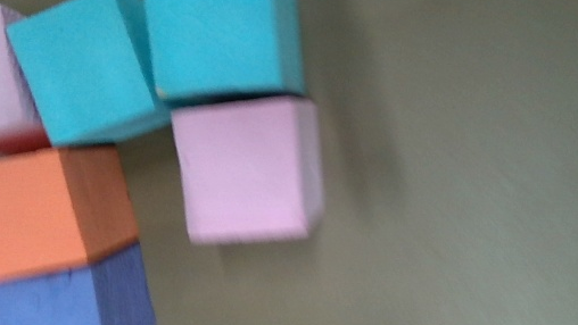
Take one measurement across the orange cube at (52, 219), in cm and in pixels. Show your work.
Actual size ~ 6.2 cm
Edge pixels: (40, 150), (61, 269)
Size in the image = sqrt((61 - 40)**2 + (269 - 150)**2) = 121 px
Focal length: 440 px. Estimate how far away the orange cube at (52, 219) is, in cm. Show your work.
Distance = focal length * actual size / size in the image = 440 * 6.2 / 121 = 22.5 cm
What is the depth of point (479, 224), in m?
0.26
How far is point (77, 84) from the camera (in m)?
0.21
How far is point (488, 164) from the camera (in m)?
0.26
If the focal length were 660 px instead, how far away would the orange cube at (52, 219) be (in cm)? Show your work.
Distance = focal length * actual size / size in the image = 660 * 6.2 / 121 = 33.8 cm
